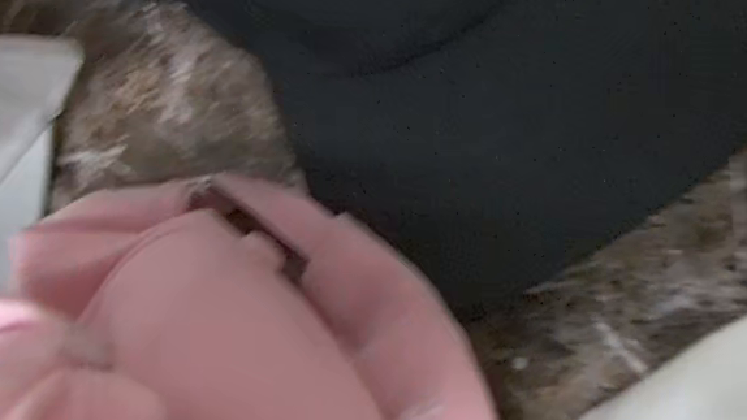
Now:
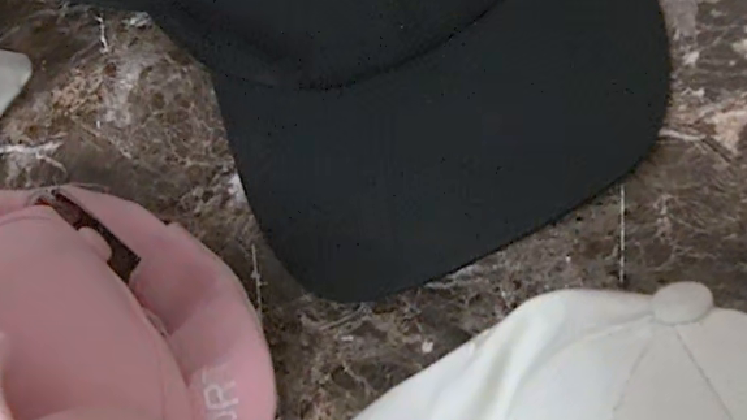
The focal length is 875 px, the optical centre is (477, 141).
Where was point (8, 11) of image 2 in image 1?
[63, 6]
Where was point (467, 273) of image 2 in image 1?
[563, 275]
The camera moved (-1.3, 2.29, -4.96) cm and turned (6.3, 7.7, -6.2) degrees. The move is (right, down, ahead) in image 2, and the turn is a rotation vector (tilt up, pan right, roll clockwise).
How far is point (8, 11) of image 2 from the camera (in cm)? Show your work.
Match in image 1: (63, 6)
Lens distortion: small, but non-square pixels can throw off triangulation
Depth by eye ~ 47.6 cm
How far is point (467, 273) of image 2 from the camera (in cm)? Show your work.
Match in image 1: (563, 275)
Lens distortion: small, but non-square pixels can throw off triangulation
Depth by eye ~ 30.8 cm
